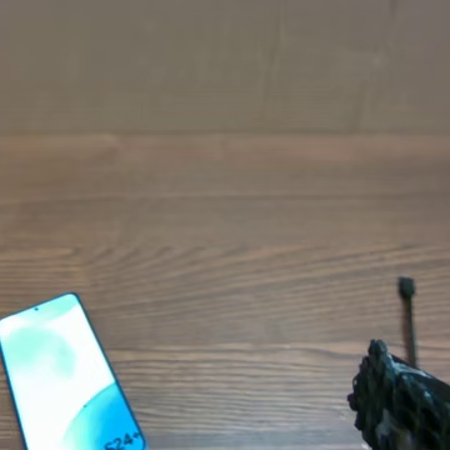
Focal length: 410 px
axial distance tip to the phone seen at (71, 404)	5.5 inches
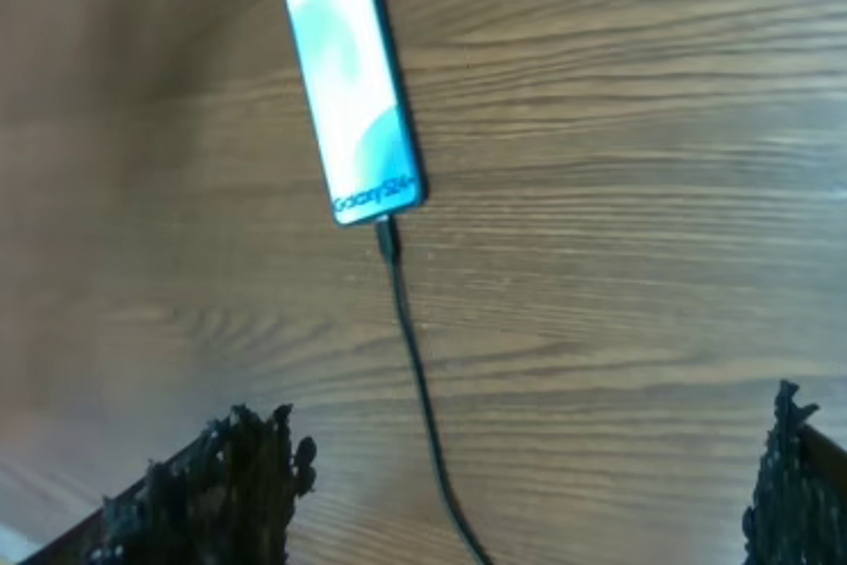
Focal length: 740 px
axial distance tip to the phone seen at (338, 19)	14.5 inches
